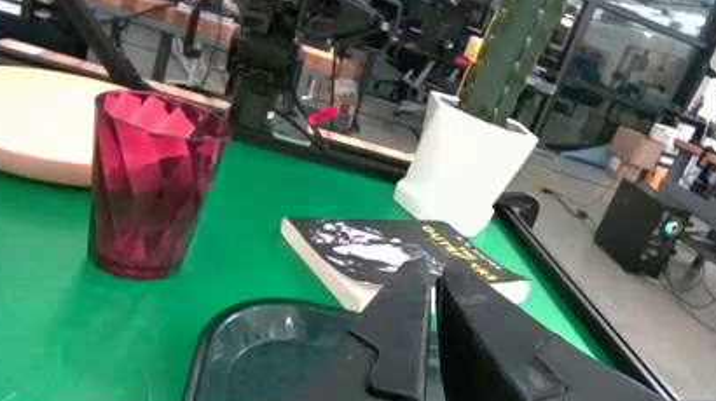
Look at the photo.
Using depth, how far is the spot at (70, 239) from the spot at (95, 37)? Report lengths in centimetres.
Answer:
36.1 cm
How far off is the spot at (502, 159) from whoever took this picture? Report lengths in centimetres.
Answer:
62.6 cm
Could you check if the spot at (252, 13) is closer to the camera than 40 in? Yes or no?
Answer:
Yes
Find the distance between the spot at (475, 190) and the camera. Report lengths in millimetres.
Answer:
638 mm
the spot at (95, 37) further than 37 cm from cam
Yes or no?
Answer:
Yes
